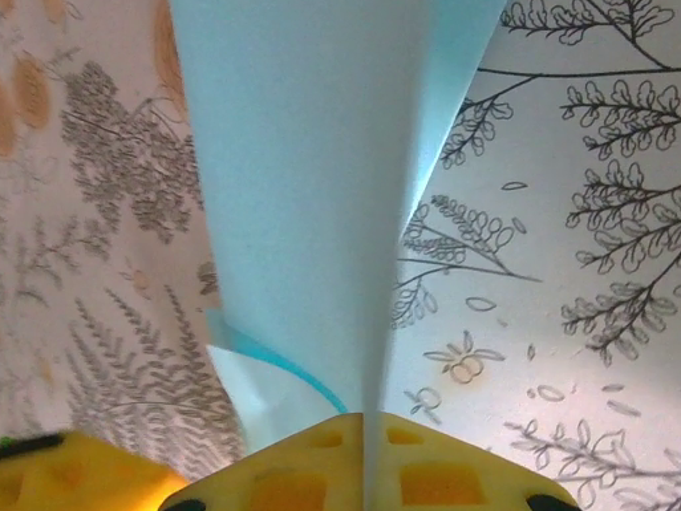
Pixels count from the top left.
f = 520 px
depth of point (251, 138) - 13.2 centimetres.
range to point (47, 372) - 27.8 centimetres.
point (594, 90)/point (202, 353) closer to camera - Point (594, 90).
